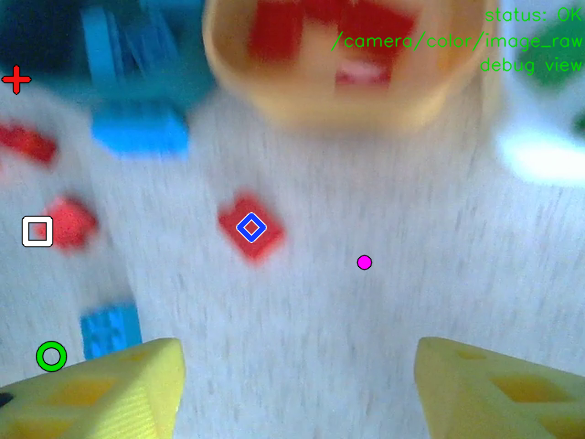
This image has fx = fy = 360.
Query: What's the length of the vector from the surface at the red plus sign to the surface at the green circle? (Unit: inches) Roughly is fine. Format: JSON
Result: {"answer_in": 8}
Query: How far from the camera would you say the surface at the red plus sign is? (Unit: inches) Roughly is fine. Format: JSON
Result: {"answer_in": 9}
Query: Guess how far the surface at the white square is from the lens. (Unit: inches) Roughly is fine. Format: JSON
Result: {"answer_in": 10}
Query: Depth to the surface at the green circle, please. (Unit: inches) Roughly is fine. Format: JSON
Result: {"answer_in": 10}
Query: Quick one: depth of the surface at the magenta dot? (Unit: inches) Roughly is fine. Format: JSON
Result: {"answer_in": 9}
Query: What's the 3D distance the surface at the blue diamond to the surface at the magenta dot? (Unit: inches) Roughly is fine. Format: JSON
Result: {"answer_in": 3}
